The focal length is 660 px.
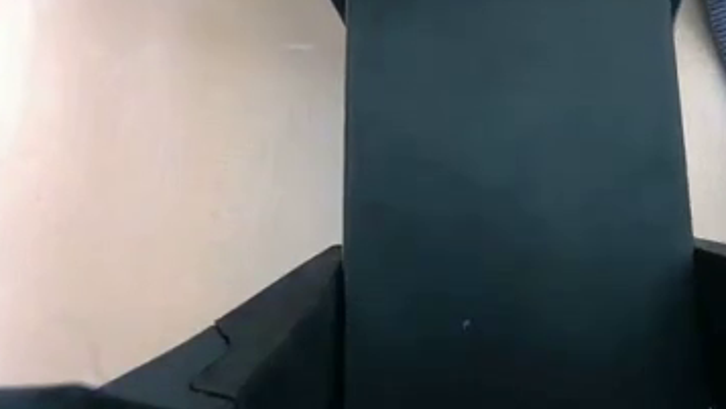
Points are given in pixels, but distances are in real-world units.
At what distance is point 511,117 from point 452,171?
0.012 m

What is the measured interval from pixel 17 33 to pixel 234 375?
5.57 inches

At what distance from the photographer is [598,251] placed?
0.295ft

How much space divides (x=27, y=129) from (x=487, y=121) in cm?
12.0

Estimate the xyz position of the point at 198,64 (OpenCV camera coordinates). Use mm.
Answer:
(-39, -34, 165)

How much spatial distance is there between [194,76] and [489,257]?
101mm

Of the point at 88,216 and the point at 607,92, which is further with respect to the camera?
the point at 88,216

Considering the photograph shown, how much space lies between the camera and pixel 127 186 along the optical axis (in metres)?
0.161

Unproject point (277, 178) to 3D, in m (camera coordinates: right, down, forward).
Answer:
(-0.019, -0.006, 0.159)

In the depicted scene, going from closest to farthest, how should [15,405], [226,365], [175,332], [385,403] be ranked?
[15,405], [226,365], [385,403], [175,332]

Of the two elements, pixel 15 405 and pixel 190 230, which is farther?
pixel 190 230

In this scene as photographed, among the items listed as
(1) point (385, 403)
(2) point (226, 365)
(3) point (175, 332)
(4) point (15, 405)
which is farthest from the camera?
(3) point (175, 332)

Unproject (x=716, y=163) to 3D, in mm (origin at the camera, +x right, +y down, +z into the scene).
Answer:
(85, -9, 150)

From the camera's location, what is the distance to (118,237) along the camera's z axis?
15.9 cm

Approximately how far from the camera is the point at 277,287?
0.087m

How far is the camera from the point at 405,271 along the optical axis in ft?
0.302

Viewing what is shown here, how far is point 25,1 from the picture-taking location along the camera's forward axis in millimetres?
171

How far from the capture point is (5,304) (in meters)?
0.159

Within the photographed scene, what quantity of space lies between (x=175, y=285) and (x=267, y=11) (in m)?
0.069

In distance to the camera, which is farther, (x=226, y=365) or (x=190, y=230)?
(x=190, y=230)

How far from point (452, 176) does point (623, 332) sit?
0.104ft

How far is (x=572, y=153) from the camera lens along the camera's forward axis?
92 mm

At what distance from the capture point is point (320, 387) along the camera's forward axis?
8.1 centimetres
